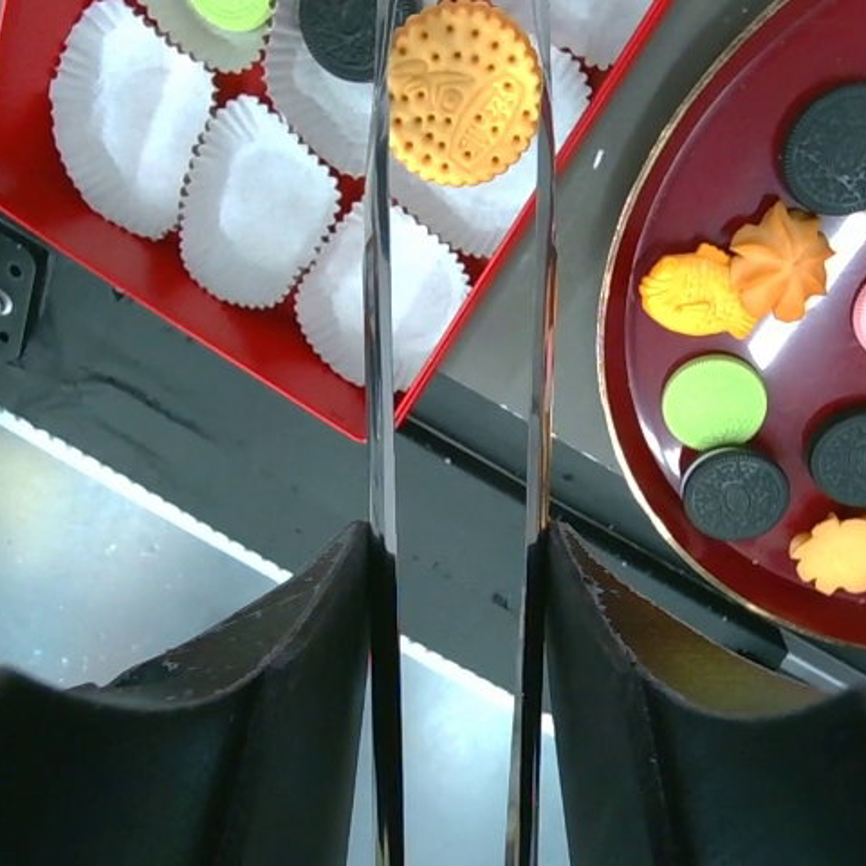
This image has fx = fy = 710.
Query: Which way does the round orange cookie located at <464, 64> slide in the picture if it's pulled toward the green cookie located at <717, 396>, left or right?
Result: right
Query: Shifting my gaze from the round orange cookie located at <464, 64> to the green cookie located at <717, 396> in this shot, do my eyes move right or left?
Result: right
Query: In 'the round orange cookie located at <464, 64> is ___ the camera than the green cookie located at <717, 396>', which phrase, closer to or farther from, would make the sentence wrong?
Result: farther from
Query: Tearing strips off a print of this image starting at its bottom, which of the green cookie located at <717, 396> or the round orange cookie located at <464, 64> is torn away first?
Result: the green cookie
